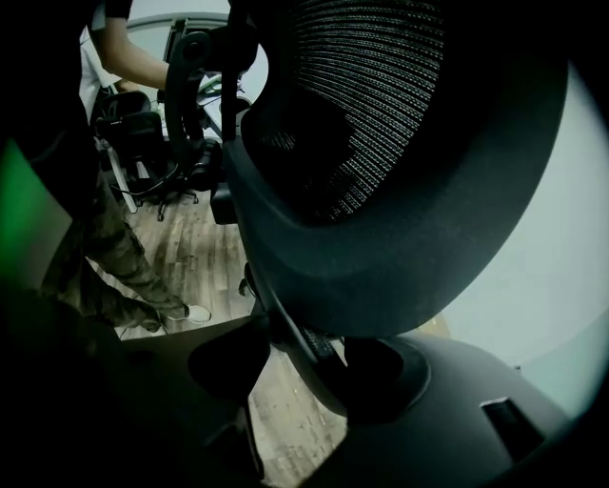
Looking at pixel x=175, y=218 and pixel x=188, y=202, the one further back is pixel x=188, y=202.
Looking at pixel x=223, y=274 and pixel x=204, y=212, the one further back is pixel x=204, y=212.
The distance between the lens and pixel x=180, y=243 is 994 mm.
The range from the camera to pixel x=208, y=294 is 889 mm.
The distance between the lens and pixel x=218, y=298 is 901 mm.
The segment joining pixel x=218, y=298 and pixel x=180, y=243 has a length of 603 mm.
